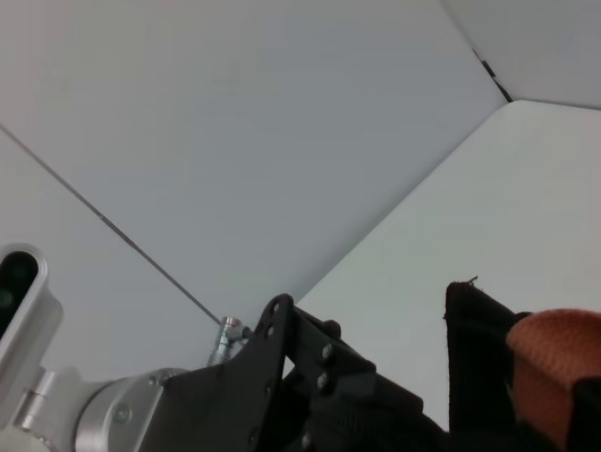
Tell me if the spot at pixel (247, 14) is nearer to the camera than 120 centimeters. Yes.
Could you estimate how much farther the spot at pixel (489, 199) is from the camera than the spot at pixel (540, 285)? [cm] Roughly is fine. Roughly 13 centimeters.
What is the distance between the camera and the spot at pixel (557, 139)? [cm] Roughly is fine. 65 centimeters, roughly.
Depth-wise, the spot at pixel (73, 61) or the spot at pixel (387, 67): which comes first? Closer: the spot at pixel (73, 61)
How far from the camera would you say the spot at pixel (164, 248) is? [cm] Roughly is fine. It's about 71 centimeters away.
